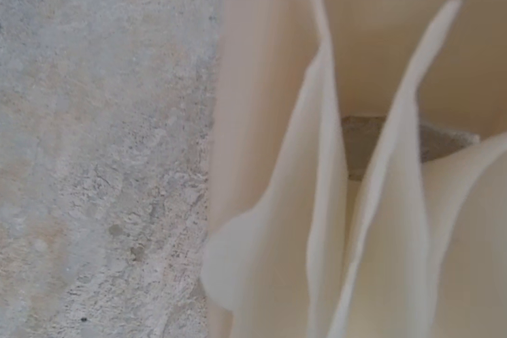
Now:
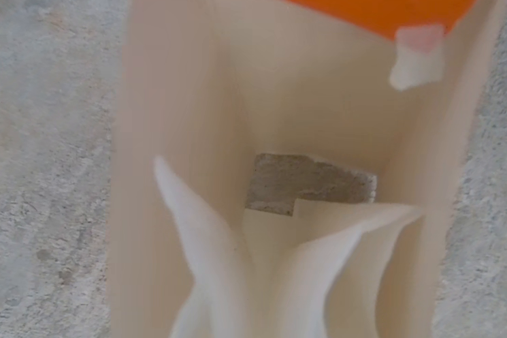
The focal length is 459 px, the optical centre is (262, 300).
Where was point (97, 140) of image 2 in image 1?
[171, 110]
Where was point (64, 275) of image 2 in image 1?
[136, 251]
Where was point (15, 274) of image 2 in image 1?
[88, 251]
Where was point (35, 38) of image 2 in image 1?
[109, 7]
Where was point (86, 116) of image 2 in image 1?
[160, 85]
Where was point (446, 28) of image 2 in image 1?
out of view
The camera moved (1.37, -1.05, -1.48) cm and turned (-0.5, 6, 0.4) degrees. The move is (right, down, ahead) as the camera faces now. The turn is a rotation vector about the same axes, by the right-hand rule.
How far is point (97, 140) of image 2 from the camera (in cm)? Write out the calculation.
In image 1: (171, 110)
Lens distortion: small, but non-square pixels can throw off triangulation
Depth ≈ 20.1 cm
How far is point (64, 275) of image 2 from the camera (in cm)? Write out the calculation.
In image 1: (136, 251)
Lens distortion: small
Corrected for the turn = (136, 251) rotated by (0.5, -6, -0.4) degrees = (82, 246)
Disparity in y = 246 - 275 = -29 px
Pixels from centre = 246 - 300 = -54 px
Depth = (focal length · move down - pixels from centre · move ahead) / disparity = (459 · (-1.05) - (-54) · (-1.48)) / (-29) = (-481.95 - 79.92) / (-29) = -561.87 / (-29) = 19.4 cm
